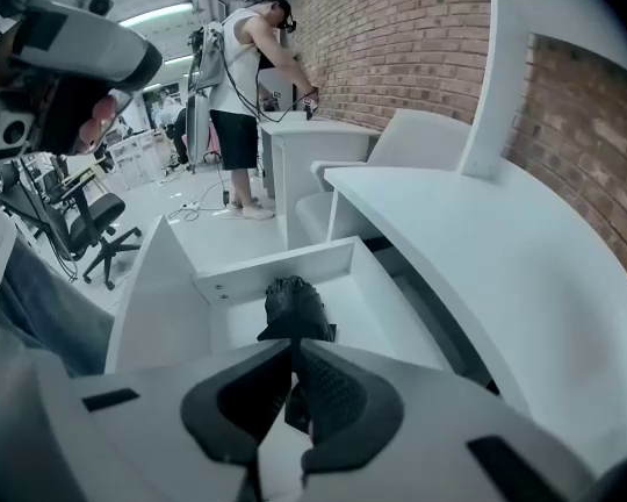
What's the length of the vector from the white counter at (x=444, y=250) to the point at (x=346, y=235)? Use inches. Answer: 8.2 inches.
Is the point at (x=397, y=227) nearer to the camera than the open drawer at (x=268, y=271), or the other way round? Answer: The point at (x=397, y=227).
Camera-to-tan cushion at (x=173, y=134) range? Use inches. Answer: I don't see any tan cushion in this image.
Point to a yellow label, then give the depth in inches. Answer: I don't see any yellow label in this image.
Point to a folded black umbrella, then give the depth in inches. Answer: (x=295, y=306), 8.4 inches
